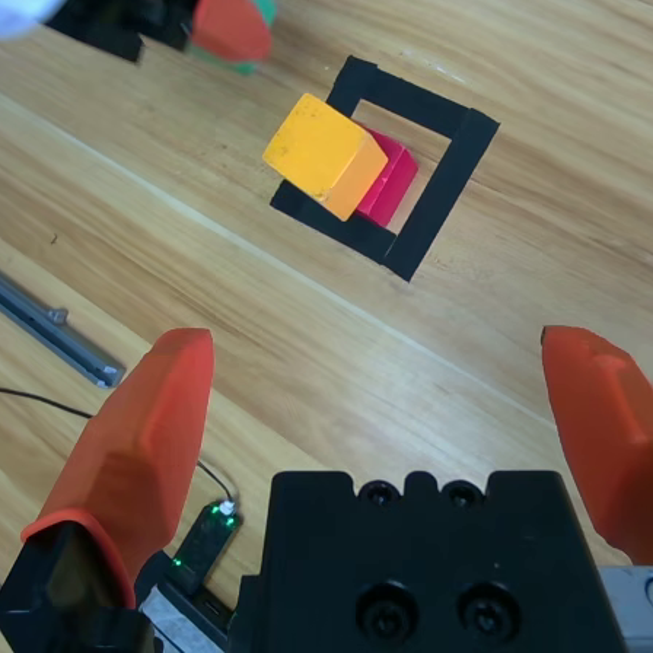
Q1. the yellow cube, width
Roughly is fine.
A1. approx. 5 cm

